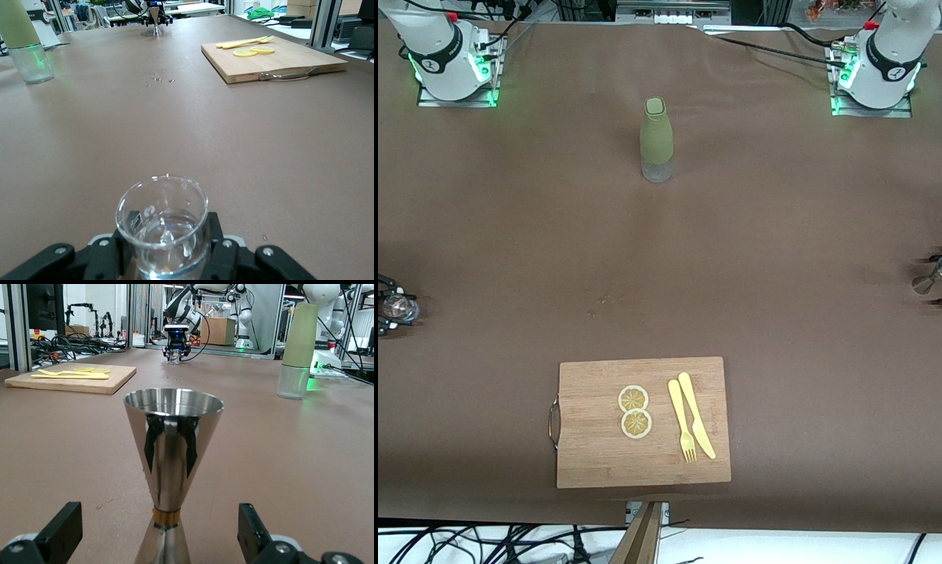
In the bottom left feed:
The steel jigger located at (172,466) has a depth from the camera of 12 cm.
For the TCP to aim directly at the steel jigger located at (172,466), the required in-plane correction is 1 cm to the right and 4 cm up.
